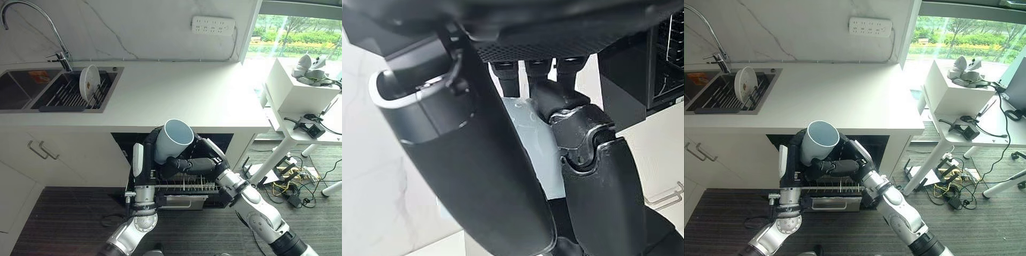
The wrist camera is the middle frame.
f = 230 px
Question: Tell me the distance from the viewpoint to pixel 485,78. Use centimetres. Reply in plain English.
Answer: I'd estimate 6.3 cm.

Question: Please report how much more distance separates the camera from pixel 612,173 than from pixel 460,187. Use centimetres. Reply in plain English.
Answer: It's 5.3 cm deeper.

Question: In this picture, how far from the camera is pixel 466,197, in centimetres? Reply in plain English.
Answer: Roughly 7.0 cm from the viewpoint.

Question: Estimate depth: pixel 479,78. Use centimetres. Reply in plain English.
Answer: Somewhere near 6.1 cm.

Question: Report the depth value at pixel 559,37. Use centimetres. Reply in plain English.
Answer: It's 6.1 cm away.

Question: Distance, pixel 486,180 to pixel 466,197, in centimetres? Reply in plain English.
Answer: 0.8 cm or so.

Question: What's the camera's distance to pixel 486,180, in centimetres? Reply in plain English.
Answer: Pixel 486,180 sits about 6.9 cm away.

